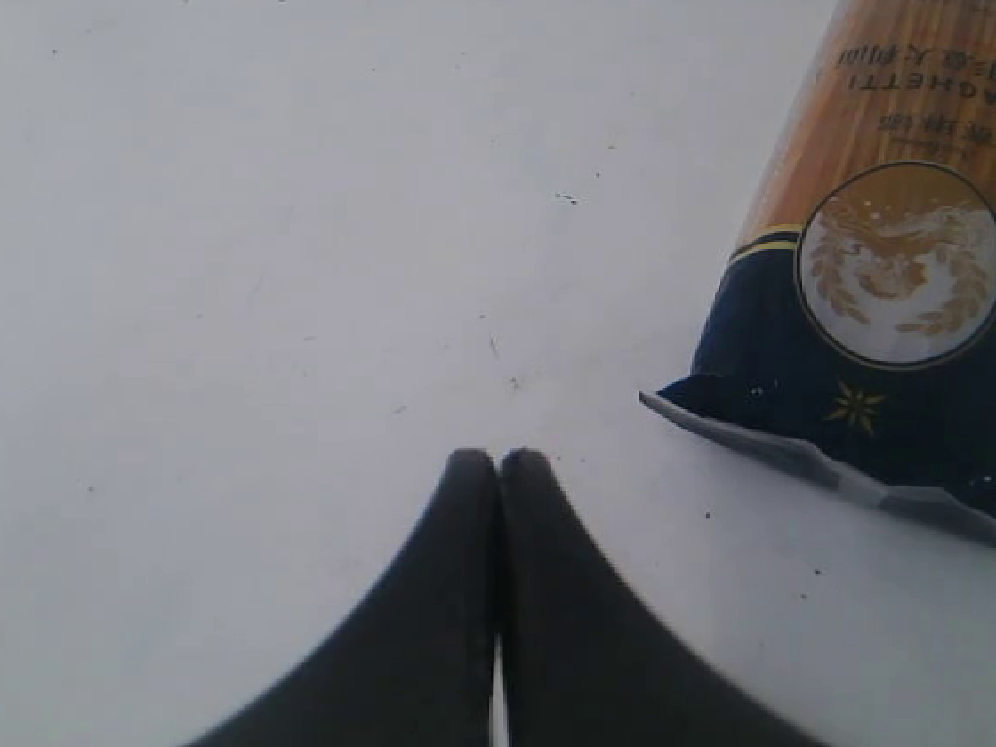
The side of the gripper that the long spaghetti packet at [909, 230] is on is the right.
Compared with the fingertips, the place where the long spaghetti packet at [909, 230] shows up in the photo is higher.
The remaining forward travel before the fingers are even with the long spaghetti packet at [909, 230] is 5.4in.
